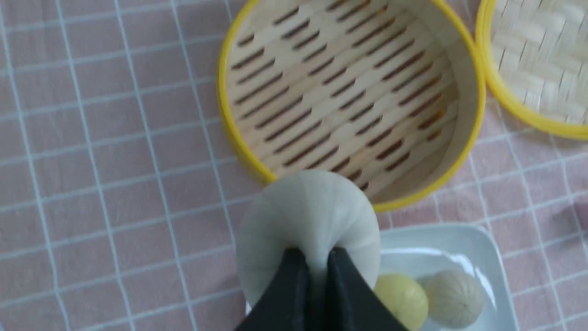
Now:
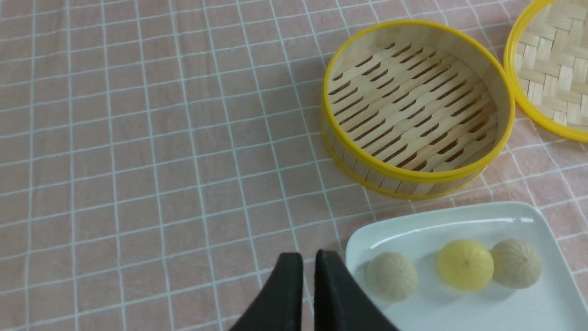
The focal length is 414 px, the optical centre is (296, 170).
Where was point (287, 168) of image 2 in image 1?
[172, 172]
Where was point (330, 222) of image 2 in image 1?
[230, 249]
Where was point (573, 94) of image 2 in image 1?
[553, 68]
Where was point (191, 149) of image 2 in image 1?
[23, 144]
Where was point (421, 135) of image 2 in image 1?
[356, 133]
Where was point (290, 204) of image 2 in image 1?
[175, 225]
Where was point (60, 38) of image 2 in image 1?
out of view
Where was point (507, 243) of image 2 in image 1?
[447, 282]
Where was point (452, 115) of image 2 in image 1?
[400, 103]
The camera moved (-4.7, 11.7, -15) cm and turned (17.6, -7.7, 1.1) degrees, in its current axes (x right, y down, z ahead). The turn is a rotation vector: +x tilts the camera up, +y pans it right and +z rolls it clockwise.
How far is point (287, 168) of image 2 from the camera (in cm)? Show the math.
Match in image 1: (172, 172)
Lens distortion: small
Without the rotation = (172, 172) rotated by (-17.6, 7.7, -1.1) degrees = (228, 304)
Disparity in y = 304 - 168 = 136 px
Pixels from centre = 304 - 170 = 134 px
Depth = (focal length * move down - pixels from centre * move ahead) / disparity = (414 * 11.7 - 134 * (-15)) / 136 = (4843.8 - (-2010)) / 136 = 6853.8 / 136 = 50.4 cm
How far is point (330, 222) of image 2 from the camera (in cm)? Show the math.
Match in image 1: (230, 249)
Lens distortion: small
Without the rotation = (230, 249) rotated by (-17.6, 7.7, -1.1) degrees = (285, 393)
Disparity in y = 393 - 222 = 171 px
Pixels from centre = 393 - 170 = 223 px
Depth = (focal length * move down - pixels from centre * move ahead) / disparity = (414 * 11.7 - 223 * (-15)) / 171 = (4843.8 - (-3345)) / 171 = 8188.8 / 171 = 47.9 cm
